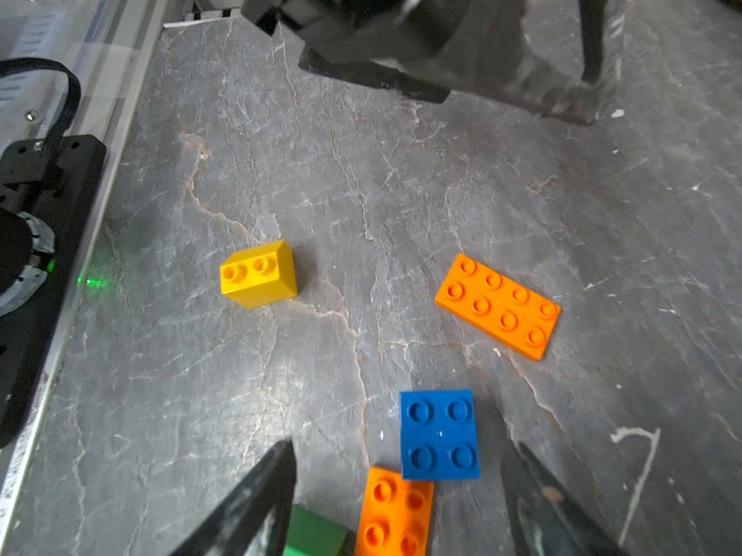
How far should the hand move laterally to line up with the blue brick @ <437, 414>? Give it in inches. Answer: 0.5 in to the right.
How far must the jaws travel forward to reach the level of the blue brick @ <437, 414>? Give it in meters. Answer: 0.034 m.
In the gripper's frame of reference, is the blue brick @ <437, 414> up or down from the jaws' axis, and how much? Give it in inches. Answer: 0.9 in down.
